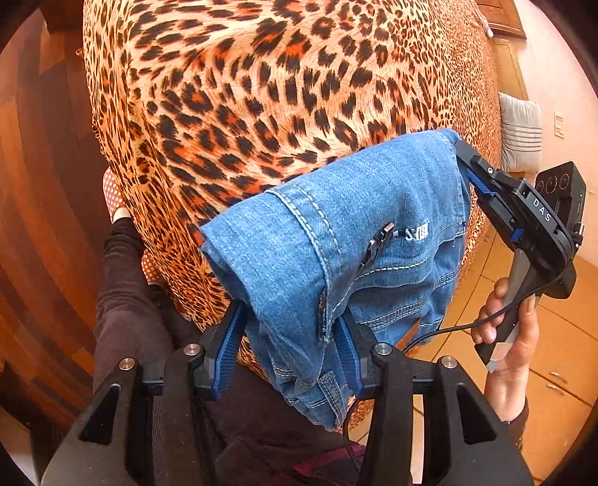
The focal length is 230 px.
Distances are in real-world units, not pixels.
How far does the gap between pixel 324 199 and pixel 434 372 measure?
81mm

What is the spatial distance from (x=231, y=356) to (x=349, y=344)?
0.158 ft

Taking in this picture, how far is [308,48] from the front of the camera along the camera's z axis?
0.097 m

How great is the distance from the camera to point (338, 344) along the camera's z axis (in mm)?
98

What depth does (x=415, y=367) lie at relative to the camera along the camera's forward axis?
70 mm

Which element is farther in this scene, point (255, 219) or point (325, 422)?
point (325, 422)

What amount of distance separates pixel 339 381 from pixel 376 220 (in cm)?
9.5

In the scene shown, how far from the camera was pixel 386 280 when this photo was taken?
114 millimetres

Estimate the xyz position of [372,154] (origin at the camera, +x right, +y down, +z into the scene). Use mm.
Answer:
(40, -46, 103)

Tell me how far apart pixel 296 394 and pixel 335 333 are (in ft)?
0.157

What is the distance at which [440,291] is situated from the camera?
0.158 m

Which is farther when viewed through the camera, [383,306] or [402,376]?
[383,306]

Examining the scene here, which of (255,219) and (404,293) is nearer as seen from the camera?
(255,219)

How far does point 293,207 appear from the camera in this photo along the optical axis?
0.273ft

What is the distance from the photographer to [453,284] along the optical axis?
0.158 metres

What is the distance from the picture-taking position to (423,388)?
6.4 cm

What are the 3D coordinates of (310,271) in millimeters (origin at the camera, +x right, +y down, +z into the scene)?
(7, 9, 81)
